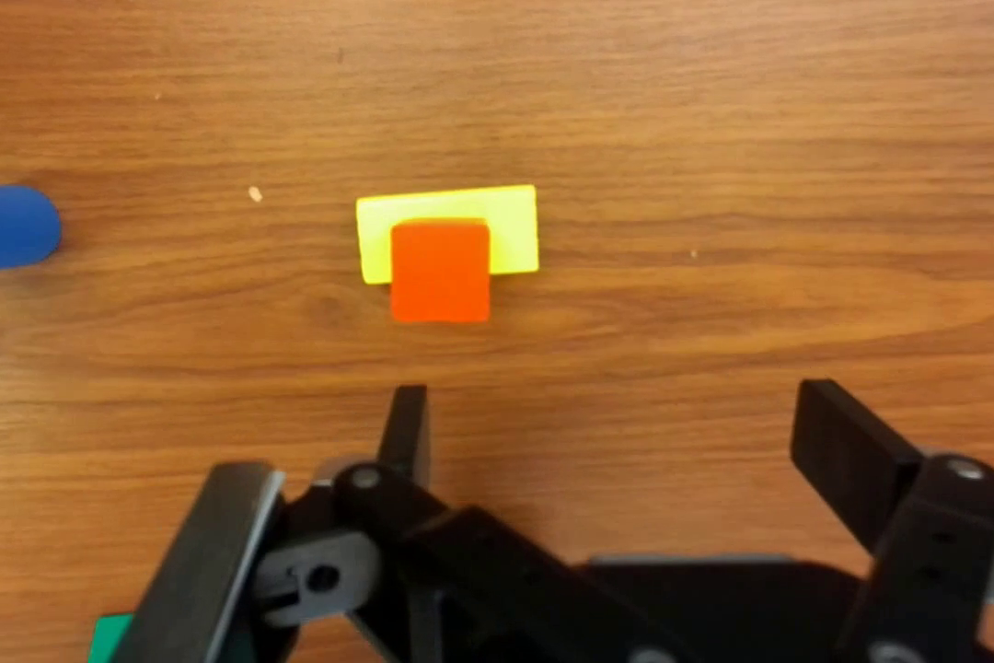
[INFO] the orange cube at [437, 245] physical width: 3.0 cm
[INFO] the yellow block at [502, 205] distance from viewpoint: 22.5 cm
